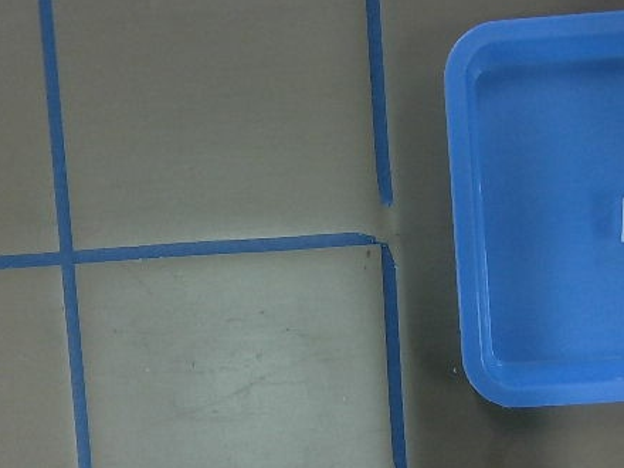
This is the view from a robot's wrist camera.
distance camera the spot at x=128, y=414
20.2 inches.
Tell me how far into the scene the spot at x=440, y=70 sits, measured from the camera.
18.8 inches.
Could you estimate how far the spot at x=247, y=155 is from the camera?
19.5 inches.
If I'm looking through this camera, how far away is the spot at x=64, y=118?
20.0 inches.
